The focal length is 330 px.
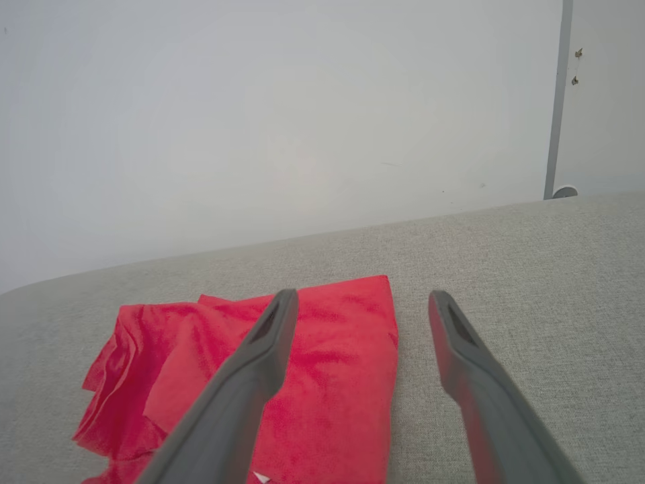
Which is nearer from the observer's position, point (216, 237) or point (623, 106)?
point (623, 106)

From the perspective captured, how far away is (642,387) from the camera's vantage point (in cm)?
16.8

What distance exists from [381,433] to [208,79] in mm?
525

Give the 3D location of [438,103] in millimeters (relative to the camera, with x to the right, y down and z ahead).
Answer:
(176, -209, 479)

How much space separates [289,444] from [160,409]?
0.077m

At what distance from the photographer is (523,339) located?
218 mm

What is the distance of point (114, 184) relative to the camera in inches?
25.52

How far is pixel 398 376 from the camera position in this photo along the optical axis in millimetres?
226

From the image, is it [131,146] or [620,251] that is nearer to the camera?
[620,251]

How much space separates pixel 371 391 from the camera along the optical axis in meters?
0.191

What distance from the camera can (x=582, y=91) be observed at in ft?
1.433

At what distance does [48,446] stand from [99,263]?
57.5 centimetres

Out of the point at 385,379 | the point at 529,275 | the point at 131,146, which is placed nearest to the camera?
the point at 385,379

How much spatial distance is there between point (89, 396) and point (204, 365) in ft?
0.502

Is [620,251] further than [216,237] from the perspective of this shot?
No

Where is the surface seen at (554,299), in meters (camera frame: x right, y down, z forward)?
(0.182, 0.045, 0.238)

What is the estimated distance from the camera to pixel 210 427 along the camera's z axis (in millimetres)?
65

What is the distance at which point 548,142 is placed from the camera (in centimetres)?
48.0

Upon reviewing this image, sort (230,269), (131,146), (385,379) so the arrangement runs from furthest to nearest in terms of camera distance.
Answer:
(131,146) → (230,269) → (385,379)

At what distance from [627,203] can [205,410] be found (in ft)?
1.446

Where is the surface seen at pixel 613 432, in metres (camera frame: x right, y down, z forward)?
(0.157, 0.104, 0.157)

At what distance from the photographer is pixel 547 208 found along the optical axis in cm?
35.1

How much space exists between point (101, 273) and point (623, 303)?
659 millimetres
